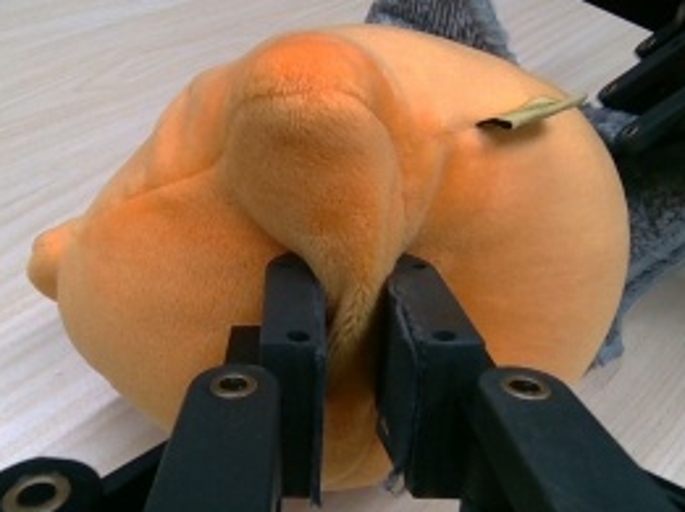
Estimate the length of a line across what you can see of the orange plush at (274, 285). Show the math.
True span ≈ 11.4 cm
Edge pixels: (106, 374), (587, 121)
Span in pixels = √((587 - 106)² + (374 - 121)²) = 543 px
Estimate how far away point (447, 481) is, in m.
0.080
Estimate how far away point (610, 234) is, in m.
0.114
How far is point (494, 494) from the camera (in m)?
0.069
